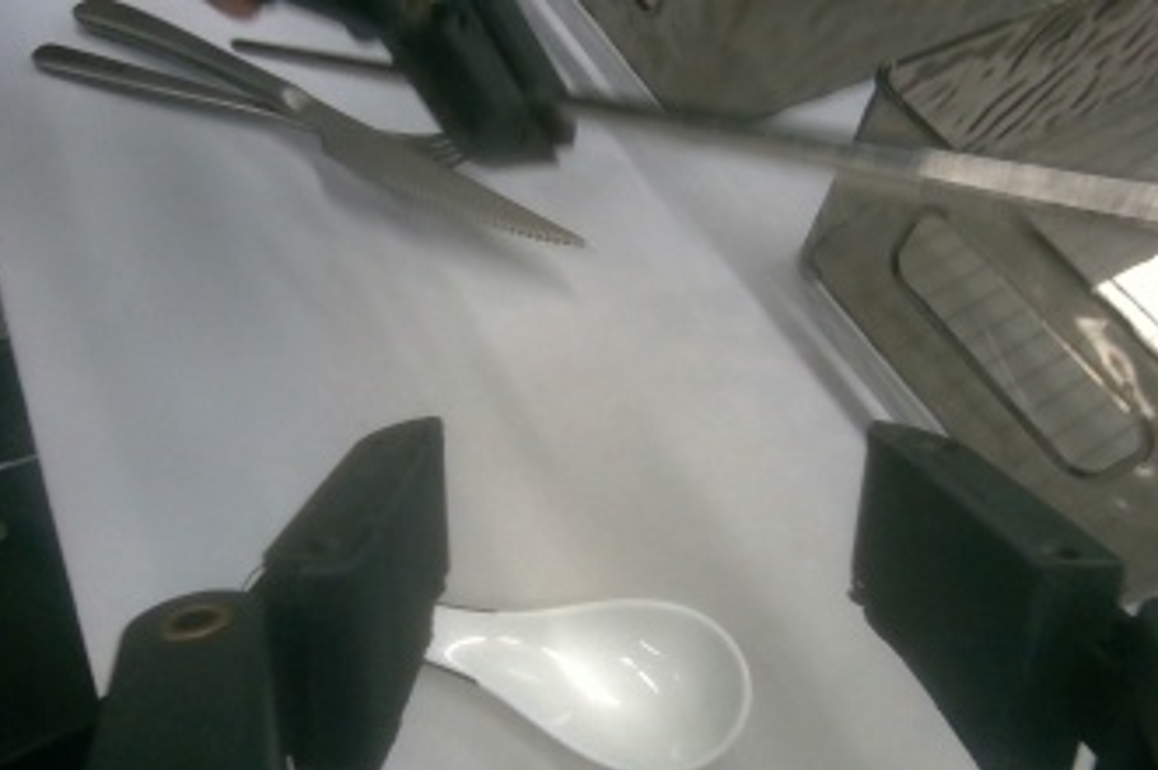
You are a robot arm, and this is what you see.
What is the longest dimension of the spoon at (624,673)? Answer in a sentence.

I'd guess 65 mm.

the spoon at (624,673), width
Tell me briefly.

About 37 mm.

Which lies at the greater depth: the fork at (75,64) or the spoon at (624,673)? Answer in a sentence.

The fork lies farther out.

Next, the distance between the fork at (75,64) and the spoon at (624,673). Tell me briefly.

Just about 304 mm.

